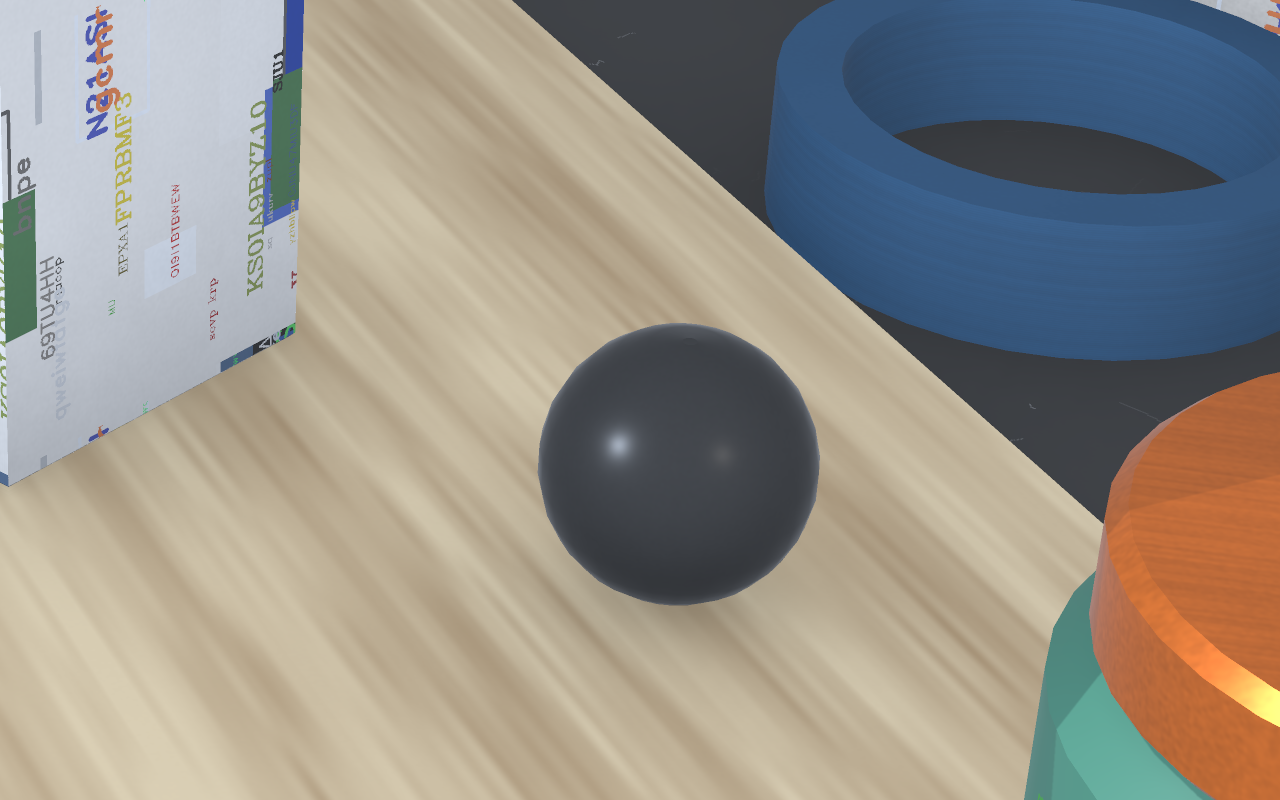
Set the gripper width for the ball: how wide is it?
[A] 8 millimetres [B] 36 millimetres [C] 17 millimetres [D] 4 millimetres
B

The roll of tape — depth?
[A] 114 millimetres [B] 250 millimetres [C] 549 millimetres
C

